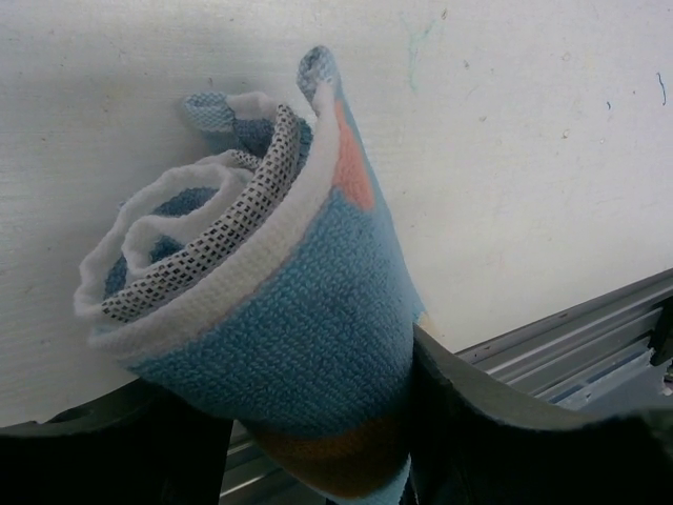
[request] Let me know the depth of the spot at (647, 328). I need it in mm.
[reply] 344 mm
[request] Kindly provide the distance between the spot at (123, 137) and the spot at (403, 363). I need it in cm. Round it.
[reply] 9 cm
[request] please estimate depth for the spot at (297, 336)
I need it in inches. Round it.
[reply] 3 in
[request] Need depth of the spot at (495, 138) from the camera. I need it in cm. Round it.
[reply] 17 cm
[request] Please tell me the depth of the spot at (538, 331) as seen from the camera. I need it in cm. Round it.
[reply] 26 cm
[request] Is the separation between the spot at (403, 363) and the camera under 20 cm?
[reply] Yes
